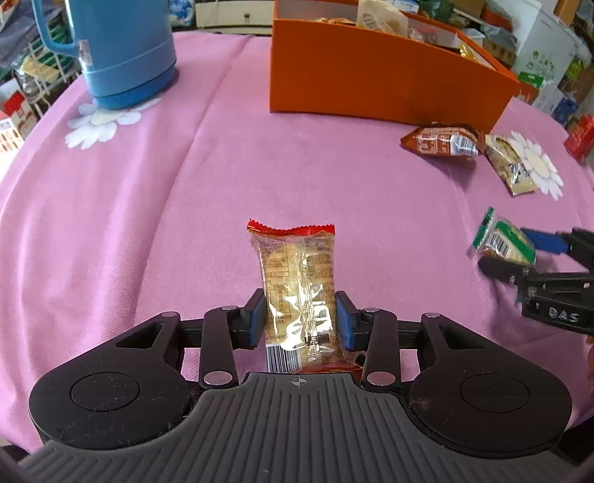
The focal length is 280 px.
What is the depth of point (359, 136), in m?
0.258
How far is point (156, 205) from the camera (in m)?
0.194
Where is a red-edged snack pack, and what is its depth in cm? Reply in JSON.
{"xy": [297, 294], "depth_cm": 13.4}
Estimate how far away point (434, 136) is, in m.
0.235
